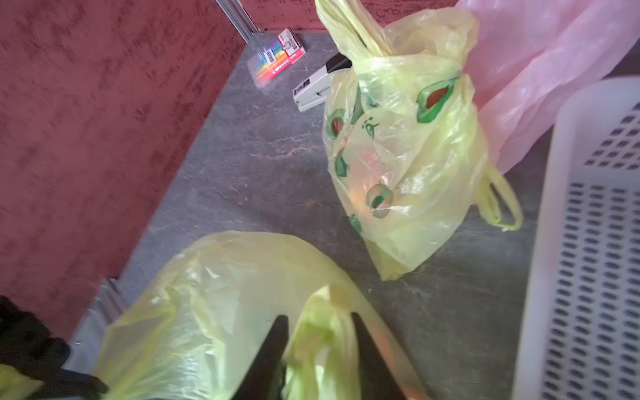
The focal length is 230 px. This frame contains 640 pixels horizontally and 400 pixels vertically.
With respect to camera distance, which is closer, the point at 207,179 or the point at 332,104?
the point at 332,104

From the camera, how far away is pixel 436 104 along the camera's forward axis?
0.17 m

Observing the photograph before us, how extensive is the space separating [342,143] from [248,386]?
0.943 ft

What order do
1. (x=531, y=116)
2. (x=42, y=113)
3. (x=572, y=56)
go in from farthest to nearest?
(x=42, y=113) → (x=531, y=116) → (x=572, y=56)

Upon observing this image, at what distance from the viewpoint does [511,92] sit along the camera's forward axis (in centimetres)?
20.7

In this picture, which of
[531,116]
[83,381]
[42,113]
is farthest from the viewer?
[42,113]

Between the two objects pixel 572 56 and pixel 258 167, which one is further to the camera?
pixel 258 167

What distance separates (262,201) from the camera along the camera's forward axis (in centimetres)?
44.8

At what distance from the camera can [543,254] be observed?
18.8cm

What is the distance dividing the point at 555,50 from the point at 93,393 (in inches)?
15.05

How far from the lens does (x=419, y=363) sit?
11.14 inches

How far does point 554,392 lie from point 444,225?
188mm

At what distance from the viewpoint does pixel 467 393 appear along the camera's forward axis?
0.26m

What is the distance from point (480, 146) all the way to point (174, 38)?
0.66m

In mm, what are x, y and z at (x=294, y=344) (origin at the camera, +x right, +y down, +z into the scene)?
(-8, 43, 74)

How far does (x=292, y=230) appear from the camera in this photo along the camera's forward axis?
40.3 centimetres

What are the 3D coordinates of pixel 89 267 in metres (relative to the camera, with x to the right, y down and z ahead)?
(-0.546, 0.148, 0.532)

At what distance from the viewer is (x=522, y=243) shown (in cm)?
27.8

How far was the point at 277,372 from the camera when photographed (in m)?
0.07

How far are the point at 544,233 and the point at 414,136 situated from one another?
0.422ft

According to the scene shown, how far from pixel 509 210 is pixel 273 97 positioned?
0.47 meters

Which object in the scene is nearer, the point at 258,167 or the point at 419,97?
the point at 419,97

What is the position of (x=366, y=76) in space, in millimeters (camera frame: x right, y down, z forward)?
(37, -93, 187)
